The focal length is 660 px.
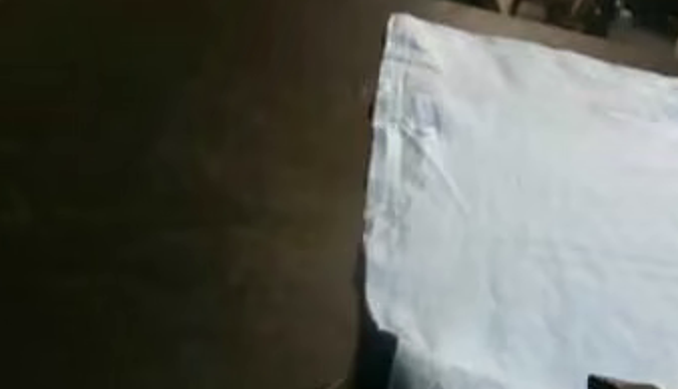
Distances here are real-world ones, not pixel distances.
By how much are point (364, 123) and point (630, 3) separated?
3907 millimetres

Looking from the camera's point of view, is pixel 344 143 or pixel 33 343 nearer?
pixel 33 343

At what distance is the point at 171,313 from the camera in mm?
259

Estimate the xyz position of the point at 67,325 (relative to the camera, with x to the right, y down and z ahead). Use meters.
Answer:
(-0.094, 0.047, 0.247)

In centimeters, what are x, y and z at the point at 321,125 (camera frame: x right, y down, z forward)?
(-0.8, -4.0, 40.0)

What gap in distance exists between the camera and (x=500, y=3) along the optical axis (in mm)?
3098

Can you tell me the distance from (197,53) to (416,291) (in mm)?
244

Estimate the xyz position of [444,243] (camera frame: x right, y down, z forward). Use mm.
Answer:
(52, 24, 318)

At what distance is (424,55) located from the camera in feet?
1.649

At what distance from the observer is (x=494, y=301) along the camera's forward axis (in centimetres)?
28.7

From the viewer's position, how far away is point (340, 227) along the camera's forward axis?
320 mm

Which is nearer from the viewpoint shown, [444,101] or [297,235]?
[297,235]

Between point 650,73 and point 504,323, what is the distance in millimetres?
397

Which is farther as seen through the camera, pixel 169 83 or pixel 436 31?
pixel 436 31

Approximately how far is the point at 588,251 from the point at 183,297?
0.198 meters

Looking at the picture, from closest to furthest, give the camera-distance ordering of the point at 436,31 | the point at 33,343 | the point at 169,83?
the point at 33,343 < the point at 169,83 < the point at 436,31

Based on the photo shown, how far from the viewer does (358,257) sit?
30.2cm

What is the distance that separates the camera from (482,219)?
0.339 meters

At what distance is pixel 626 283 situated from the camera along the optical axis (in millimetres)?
311

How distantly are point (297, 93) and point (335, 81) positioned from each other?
36mm

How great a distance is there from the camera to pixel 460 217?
0.337 m

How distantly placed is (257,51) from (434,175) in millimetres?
171

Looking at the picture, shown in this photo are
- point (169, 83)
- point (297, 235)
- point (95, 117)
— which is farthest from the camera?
point (169, 83)
